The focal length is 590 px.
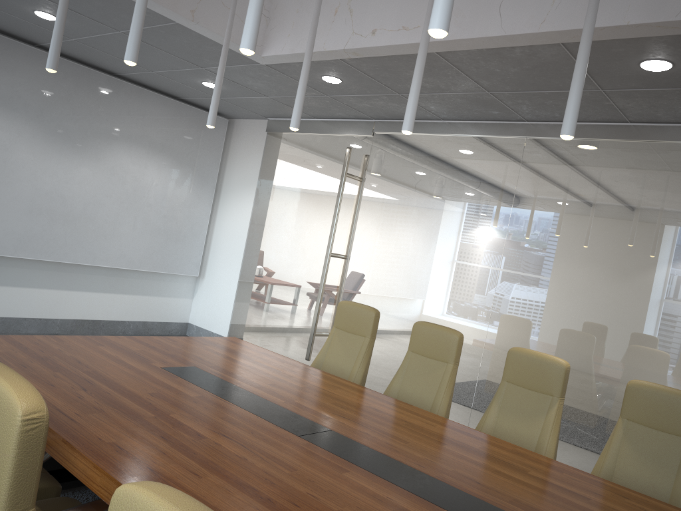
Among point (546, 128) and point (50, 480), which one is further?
point (546, 128)

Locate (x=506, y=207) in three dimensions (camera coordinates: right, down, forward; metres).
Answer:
(1.74, -0.50, 6.20)

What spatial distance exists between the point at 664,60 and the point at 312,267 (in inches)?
191

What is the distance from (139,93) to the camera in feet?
26.0

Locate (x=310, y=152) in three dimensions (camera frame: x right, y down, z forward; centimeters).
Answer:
(-41, -141, 809)

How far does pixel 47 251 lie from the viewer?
290 inches

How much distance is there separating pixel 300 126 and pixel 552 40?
4.70 metres

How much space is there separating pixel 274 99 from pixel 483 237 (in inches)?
123

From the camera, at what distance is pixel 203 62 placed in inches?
248

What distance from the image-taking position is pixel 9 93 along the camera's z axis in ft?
22.1

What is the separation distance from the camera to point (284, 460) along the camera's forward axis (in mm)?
2561

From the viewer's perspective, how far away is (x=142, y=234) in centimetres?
831

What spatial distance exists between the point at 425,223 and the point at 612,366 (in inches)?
97.8

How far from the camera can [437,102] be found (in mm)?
6052

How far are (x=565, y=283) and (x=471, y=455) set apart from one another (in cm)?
307

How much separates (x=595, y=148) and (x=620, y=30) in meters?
2.22

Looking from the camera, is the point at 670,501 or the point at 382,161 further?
the point at 382,161

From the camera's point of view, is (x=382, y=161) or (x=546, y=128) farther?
(x=382, y=161)

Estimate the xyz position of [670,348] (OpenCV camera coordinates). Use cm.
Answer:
(285, 80, 510)

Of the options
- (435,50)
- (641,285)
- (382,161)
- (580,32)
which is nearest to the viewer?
(580,32)

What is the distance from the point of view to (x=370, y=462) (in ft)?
9.00

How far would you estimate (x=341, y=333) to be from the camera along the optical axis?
5.13 m

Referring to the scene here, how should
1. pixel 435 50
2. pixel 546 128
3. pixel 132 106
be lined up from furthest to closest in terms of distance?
pixel 132 106
pixel 546 128
pixel 435 50
